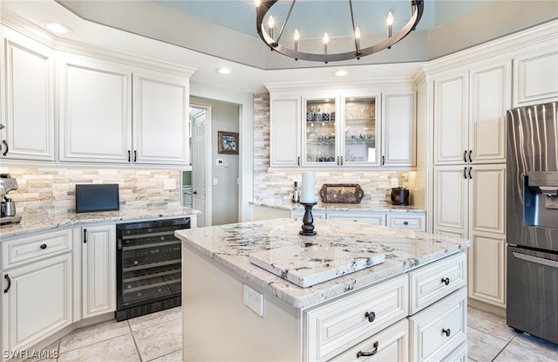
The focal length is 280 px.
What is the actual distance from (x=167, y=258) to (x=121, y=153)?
3.64ft

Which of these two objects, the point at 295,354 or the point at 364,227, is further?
the point at 364,227

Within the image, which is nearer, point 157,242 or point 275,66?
point 157,242

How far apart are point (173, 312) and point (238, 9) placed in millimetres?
3170

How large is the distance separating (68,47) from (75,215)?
1.46 m

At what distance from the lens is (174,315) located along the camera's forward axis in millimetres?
2580

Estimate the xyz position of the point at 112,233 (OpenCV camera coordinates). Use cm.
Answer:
(-142, 45, 237)

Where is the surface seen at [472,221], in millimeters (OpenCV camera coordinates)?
(1885, 398, 2689)

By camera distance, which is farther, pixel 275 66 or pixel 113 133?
pixel 275 66

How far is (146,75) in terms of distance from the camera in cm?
279

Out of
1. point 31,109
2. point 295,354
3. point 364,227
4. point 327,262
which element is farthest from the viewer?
point 31,109

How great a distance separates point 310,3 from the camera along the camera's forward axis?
3113 mm

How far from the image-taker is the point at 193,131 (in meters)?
5.25

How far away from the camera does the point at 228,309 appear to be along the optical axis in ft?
4.10

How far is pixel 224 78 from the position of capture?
11.1ft

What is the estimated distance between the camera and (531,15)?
225 cm

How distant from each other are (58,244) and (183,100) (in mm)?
1772

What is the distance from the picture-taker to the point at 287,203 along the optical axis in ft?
12.0

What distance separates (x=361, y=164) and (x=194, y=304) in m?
2.61

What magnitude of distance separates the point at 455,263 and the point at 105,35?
3022 mm

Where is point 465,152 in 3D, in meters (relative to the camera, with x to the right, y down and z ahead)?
(1.84, -0.28, 2.74)

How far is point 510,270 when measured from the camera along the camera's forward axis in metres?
2.30

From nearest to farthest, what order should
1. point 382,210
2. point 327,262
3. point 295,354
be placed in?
1. point 295,354
2. point 327,262
3. point 382,210
